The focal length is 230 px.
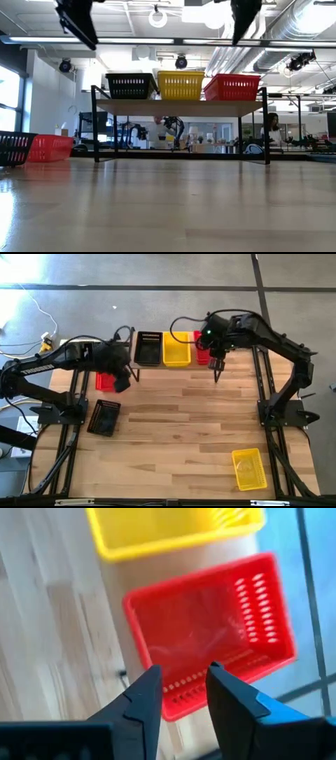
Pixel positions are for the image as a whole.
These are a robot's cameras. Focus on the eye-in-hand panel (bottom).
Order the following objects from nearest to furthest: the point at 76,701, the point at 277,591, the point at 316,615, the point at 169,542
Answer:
the point at 169,542, the point at 277,591, the point at 76,701, the point at 316,615

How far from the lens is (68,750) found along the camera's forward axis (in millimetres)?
34

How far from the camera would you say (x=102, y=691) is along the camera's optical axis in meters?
0.376

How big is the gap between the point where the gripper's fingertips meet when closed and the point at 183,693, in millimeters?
112

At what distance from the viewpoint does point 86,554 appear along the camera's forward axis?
35.6cm

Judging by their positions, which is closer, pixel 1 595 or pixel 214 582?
pixel 214 582

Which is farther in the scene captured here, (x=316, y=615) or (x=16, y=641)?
(x=316, y=615)

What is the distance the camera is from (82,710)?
1.205 ft

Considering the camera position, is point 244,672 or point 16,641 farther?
point 16,641

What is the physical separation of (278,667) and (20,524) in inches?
15.40

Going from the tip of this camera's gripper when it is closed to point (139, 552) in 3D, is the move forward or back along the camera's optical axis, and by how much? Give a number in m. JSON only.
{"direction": "forward", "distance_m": 0.070}

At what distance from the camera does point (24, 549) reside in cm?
32.6

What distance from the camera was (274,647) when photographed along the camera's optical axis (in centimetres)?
24.7

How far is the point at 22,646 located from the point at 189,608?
258mm

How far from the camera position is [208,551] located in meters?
0.263

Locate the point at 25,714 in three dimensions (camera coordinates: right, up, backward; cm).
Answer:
(-21.7, -12.4, -33.9)

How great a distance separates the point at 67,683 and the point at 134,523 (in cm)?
26.2

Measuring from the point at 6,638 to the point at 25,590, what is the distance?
0.244ft

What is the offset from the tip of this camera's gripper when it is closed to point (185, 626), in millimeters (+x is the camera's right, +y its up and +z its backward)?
(11, 27, -150)

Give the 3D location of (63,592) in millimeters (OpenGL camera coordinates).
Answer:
(-163, 65, -347)

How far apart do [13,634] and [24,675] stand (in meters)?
0.063

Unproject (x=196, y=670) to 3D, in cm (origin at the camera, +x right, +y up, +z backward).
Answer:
(3.3, -4.3, -26.3)

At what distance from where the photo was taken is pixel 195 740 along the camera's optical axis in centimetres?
44.4

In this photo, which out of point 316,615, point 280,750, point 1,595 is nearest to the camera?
point 280,750

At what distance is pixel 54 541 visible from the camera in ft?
1.113

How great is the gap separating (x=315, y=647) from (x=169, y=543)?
0.840 m

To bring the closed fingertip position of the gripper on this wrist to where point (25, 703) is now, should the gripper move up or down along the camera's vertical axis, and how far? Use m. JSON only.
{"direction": "down", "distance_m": 0.087}
